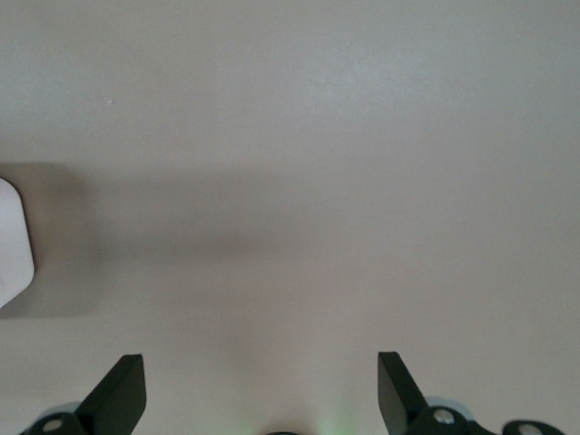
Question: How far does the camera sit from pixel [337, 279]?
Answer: 65.0 cm

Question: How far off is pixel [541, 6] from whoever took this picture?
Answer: 54.6 cm

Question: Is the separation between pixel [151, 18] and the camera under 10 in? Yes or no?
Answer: No

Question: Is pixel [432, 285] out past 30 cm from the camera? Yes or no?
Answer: Yes

